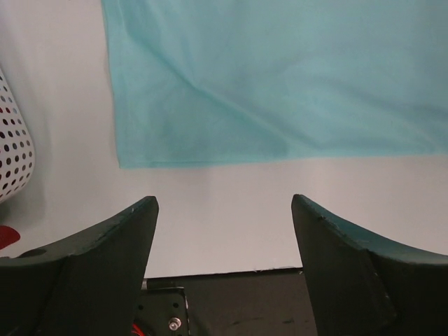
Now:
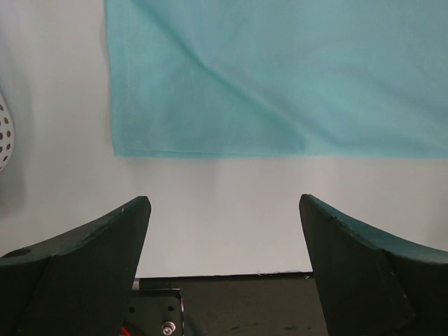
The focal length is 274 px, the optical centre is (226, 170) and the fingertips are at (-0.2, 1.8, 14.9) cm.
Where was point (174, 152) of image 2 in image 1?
[172, 163]
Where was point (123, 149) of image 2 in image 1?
[127, 162]
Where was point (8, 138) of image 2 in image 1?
[29, 157]
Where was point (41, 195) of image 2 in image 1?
[59, 206]
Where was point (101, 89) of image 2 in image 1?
[106, 111]
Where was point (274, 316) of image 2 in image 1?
[272, 310]
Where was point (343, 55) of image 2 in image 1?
[316, 67]
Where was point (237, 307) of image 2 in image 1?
[237, 303]
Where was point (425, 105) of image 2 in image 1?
[395, 107]
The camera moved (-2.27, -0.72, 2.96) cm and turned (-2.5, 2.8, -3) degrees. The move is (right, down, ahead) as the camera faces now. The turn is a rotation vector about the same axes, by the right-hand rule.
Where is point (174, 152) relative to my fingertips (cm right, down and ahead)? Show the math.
In image 1: (172, 163)
Lens distortion: small, but the point shifts too little to triangulate reliably
Depth by eye ≈ 25.7 cm
Right of the camera = (x - centre x) · depth / focal length = (174 - 226) · 25.7 / 274 = -4.9 cm
Down from the camera = (y - centre y) · depth / focal length = (152 - 170) · 25.7 / 274 = -1.7 cm
From the fingertips = (right, down, depth) - fingertips = (-4.9, -1.7, 25.7) - (-0.2, 1.8, 14.9) = (-4.7, -3.5, 10.8) cm
Is that point where the fingertips would close? no
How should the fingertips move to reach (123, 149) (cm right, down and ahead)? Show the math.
In image 1: (127, 162)
Lens distortion: small
Corrected for the turn = (127, 162) rotated by (2.5, -2.8, 3) degrees = (112, 144)
Shift in x = 112 - 123 = -11 px
Pixels from centre = 112 - 226 = -114 px
Depth = (focal length · move right - pixels from centre · move ahead) / shift = (274 · (-2.27) - (-114) · 2.96) / (-11) = (-621.98 - (-337.44)) / (-11) = -284.54 / (-11) = 25.9 cm
Right of the camera = (x - centre x) · depth / focal length = (123 - 226) · 25.9 / 274 = -9.7 cm
Down from the camera = (y - centre y) · depth / focal length = (149 - 170) · 25.9 / 274 = -2.0 cm
From the fingertips = (right, down, depth) - fingertips = (-9.7, -2.0, 25.9) - (-0.2, 1.8, 14.9) = (-9.5, -3.8, 11.0) cm
Is that point where the fingertips would close? no
